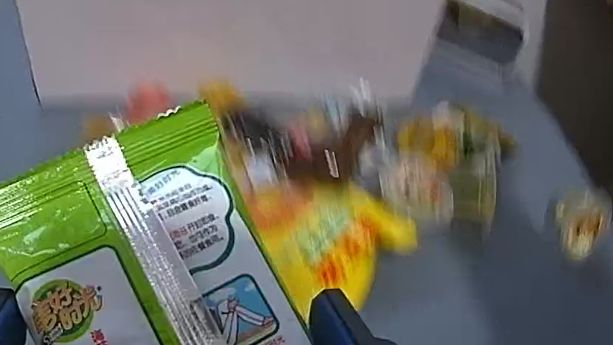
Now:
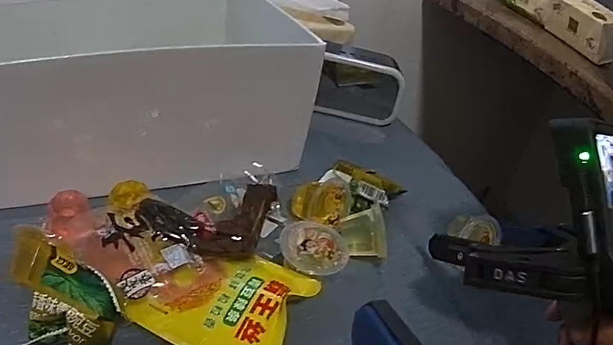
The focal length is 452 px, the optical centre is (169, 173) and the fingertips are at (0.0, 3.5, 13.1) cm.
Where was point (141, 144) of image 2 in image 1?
[238, 51]
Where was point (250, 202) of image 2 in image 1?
[351, 121]
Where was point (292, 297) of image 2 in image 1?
[383, 241]
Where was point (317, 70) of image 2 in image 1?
out of view
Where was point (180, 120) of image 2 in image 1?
[283, 33]
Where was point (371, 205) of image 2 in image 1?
[483, 152]
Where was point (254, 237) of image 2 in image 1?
[351, 162]
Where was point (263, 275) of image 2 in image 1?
[354, 210]
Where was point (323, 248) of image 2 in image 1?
[425, 191]
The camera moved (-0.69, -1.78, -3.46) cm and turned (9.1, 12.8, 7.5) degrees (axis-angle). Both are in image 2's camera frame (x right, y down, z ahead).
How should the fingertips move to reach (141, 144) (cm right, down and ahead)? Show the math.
Same point in image 1: (238, 51)
Lens distortion: too large to triangulate
Depth by eye ≈ 32.9 cm
Right of the camera = (x − centre x) × depth / focal length = (141 − 169) × 32.9 / 452 = -2.0 cm
Down from the camera = (y − centre y) × depth / focal length = (144 − 173) × 32.9 / 452 = -2.1 cm
Offset = (right, down, depth) − fingertips = (-2.0, -2.1, 32.9) − (0.0, 3.5, 13.1) = (-2.0, -5.6, 19.8) cm
Between the fingers? no
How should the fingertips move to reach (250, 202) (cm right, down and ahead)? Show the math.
Same point in image 1: (351, 121)
Lens distortion: too large to triangulate
Depth by eye ≈ 31.9 cm
Right of the camera = (x − centre x) × depth / focal length = (250 − 169) × 31.9 / 452 = 5.7 cm
Down from the camera = (y − centre y) × depth / focal length = (202 − 173) × 31.9 / 452 = 2.0 cm
Offset = (right, down, depth) − fingertips = (5.7, 2.0, 31.9) − (0.0, 3.5, 13.1) = (5.7, -1.5, 18.8) cm
Between the fingers? no
